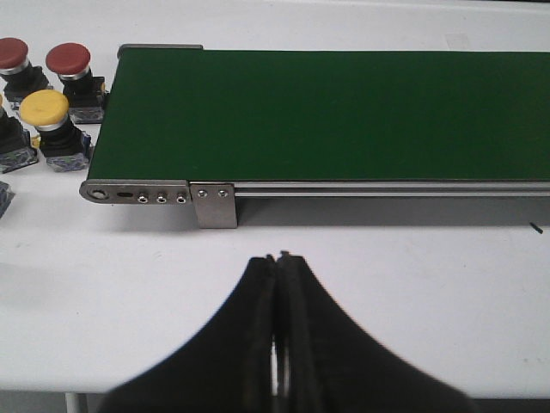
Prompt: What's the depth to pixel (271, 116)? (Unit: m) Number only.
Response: 0.357

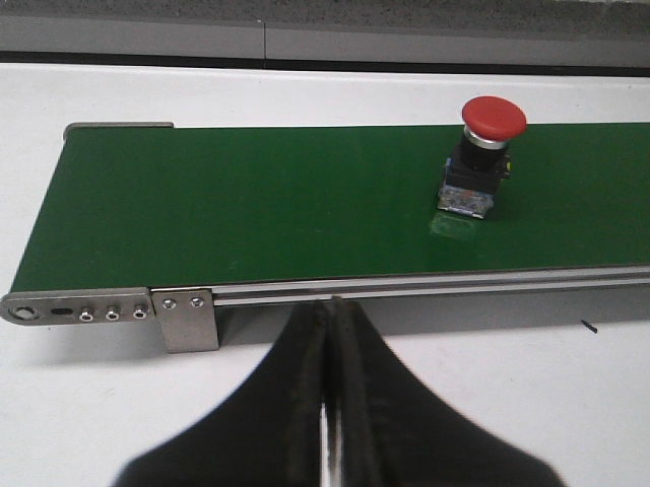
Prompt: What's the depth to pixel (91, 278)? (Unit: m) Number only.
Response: 0.284

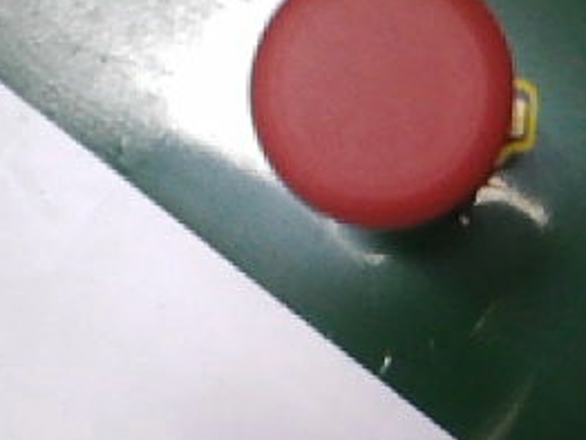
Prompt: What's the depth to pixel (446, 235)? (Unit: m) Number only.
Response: 0.228

